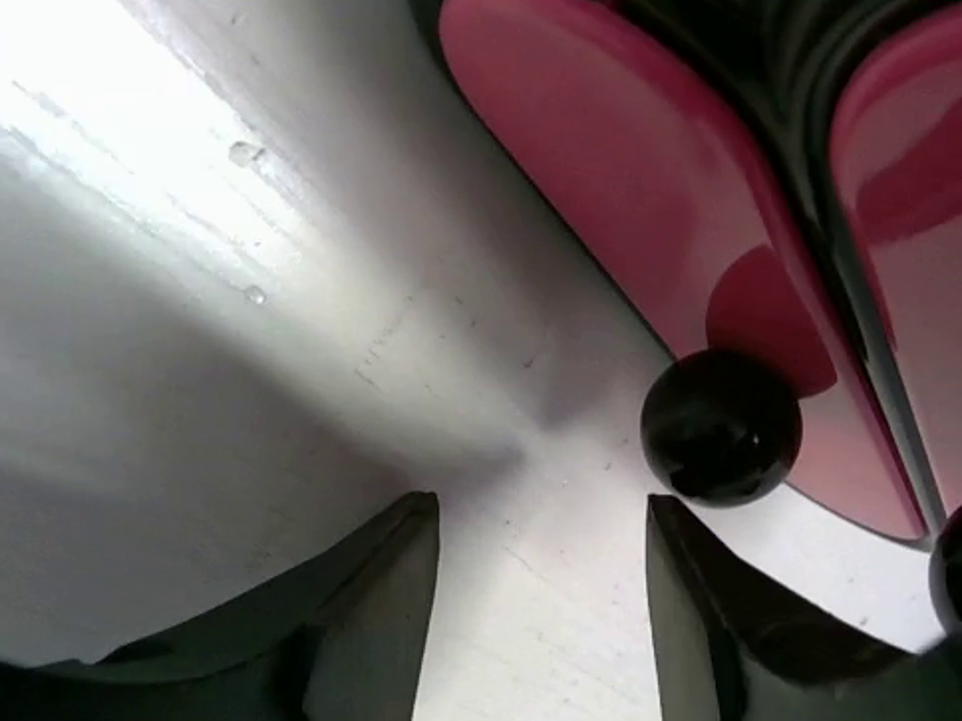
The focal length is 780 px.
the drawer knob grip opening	0.028 m
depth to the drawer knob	0.135 m
